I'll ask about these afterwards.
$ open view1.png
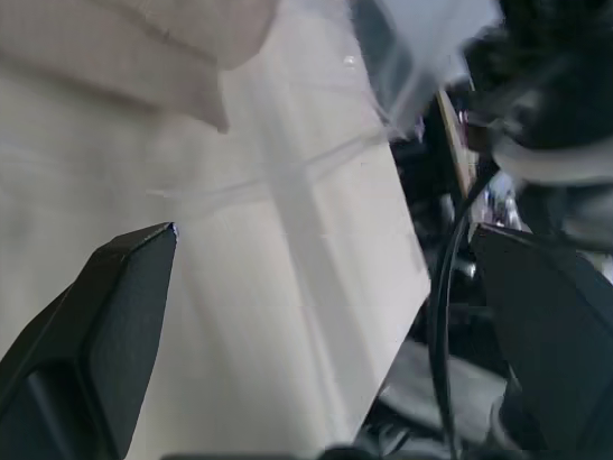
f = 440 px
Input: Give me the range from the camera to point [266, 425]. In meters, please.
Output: 0.227
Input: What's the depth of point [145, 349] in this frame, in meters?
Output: 0.081
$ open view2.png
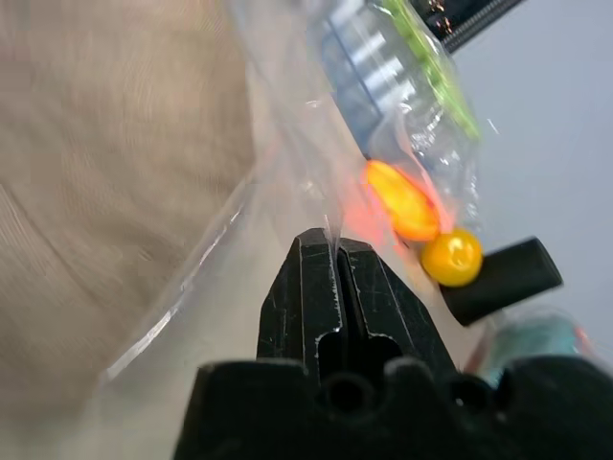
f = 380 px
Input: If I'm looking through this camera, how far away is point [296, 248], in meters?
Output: 0.085
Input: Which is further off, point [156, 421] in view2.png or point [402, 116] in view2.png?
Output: point [402, 116] in view2.png
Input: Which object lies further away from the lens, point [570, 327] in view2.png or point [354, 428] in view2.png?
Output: point [570, 327] in view2.png
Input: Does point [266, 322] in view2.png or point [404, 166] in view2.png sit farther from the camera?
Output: point [404, 166] in view2.png
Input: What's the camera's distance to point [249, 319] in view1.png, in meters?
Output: 0.236
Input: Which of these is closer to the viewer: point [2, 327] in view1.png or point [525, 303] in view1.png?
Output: point [525, 303] in view1.png
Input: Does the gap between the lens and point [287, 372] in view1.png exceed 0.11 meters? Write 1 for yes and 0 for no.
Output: 1
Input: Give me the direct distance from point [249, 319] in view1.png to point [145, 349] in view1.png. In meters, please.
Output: 0.157
